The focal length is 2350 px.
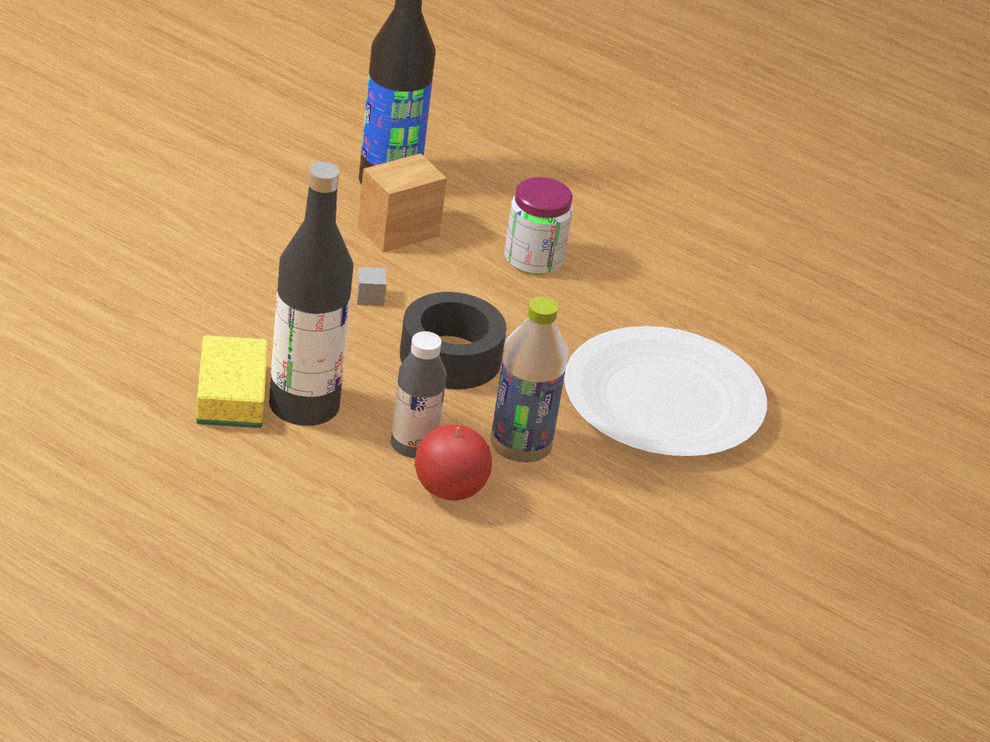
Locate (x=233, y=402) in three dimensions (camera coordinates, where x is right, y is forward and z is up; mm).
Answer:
(-273, 2460, -33)

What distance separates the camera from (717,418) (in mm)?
2581

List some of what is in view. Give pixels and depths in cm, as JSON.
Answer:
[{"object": "jar", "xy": [539, 226], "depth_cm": 270.9}, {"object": "plate", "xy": [665, 391], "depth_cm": 260.8}]

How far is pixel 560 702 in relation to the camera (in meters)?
2.224

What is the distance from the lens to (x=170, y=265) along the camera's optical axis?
2689mm

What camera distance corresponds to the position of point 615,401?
101.74 inches

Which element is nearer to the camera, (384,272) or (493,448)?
(493,448)

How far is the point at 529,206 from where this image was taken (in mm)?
2702

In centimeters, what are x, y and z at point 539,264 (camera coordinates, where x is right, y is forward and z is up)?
(5.2, 274.3, 12.4)

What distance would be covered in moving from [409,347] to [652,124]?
2.082 ft

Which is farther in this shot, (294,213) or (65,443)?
(294,213)

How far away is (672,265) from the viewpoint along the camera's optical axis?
110.45 inches

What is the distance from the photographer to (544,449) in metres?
2.493

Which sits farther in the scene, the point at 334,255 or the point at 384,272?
the point at 384,272

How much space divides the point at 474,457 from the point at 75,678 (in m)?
0.468

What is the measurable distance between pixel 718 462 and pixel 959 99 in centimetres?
89.9

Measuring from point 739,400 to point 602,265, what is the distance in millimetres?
284

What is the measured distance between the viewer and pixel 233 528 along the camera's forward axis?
2.359 meters
